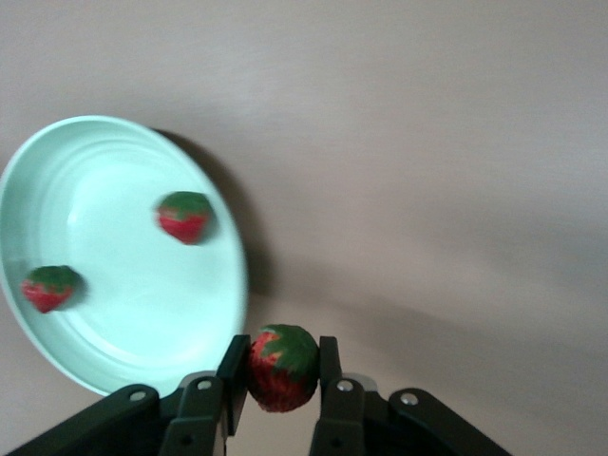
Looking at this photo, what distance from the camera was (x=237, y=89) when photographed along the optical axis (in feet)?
0.733

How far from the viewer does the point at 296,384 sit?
13.2 cm

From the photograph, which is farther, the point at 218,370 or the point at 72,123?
the point at 72,123

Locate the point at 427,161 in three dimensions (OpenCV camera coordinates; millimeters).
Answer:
(66, -39, 203)

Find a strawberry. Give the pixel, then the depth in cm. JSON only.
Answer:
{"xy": [282, 382], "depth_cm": 13.1}

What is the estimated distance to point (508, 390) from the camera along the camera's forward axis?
0.215 meters

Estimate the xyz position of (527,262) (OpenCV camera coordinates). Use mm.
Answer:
(120, 17, 199)

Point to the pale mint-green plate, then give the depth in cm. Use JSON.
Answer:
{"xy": [124, 294], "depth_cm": 27.3}

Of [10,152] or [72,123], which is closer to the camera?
[72,123]

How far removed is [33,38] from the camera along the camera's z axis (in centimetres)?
25.5

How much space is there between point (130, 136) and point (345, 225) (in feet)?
0.480

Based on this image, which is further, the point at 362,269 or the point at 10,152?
the point at 10,152

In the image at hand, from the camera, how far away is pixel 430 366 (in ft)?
0.739

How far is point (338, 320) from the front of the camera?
236 mm

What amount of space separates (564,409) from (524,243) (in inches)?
3.97

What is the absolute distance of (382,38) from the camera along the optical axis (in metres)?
0.197

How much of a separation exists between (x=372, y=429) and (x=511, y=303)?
0.455ft

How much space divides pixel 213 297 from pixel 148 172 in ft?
0.311

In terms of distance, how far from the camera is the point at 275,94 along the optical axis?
0.218 meters
